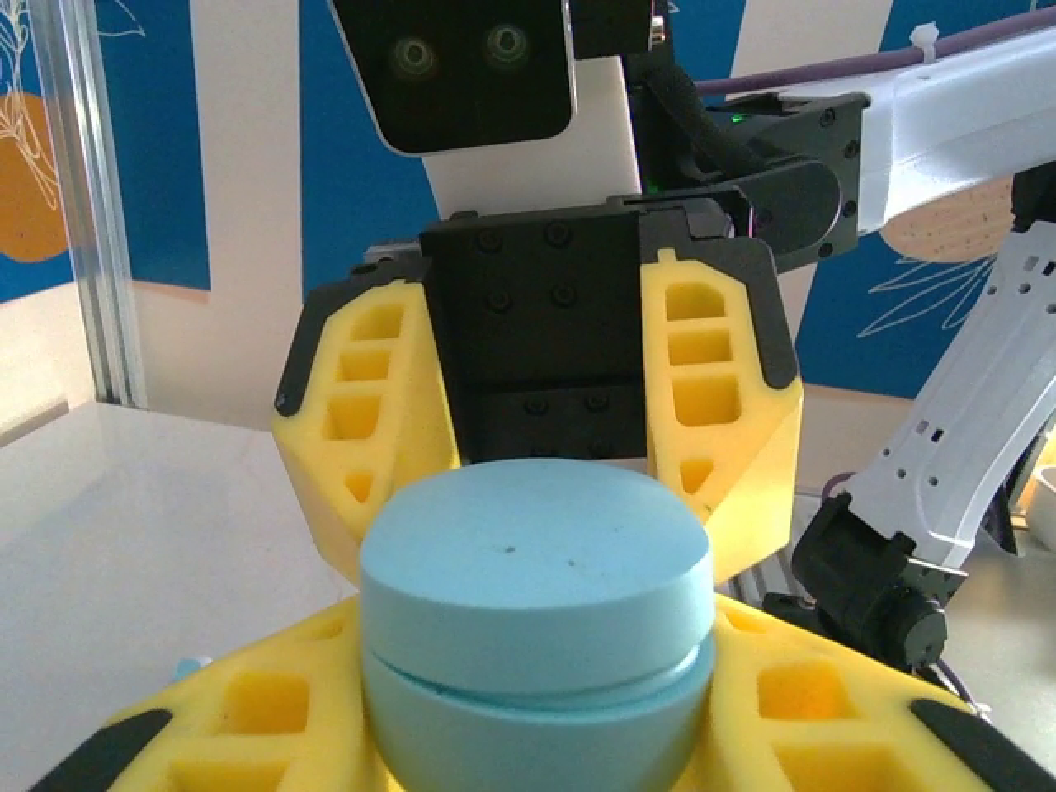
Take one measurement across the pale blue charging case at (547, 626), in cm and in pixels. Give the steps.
True size: about 3.7 cm
Endpoints: (362, 626), (711, 626)
Size in the image = 711 - 362 = 349 px
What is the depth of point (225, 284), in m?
0.740
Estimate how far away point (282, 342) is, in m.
0.758
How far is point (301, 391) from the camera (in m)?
0.122
